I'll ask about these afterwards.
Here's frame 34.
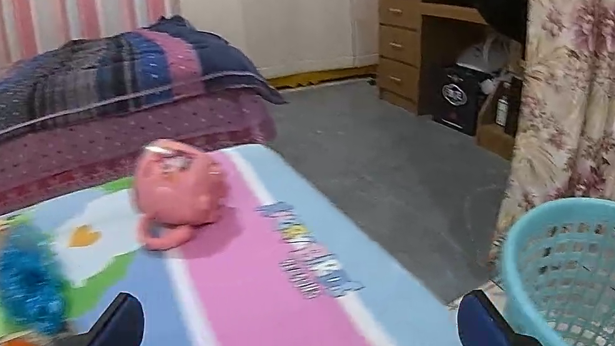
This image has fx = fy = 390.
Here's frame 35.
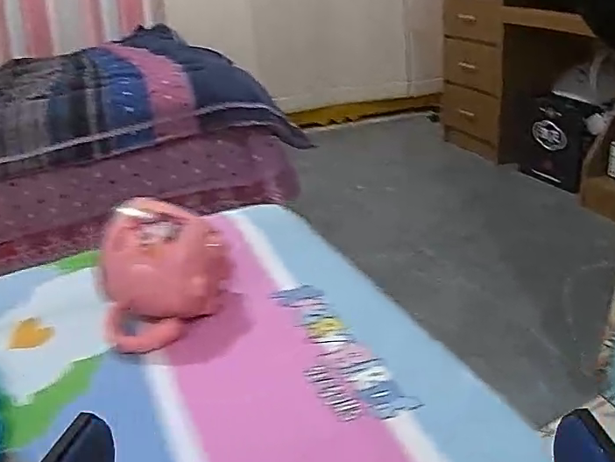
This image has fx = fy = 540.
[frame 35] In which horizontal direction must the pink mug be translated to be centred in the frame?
Right
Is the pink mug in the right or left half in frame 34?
Left
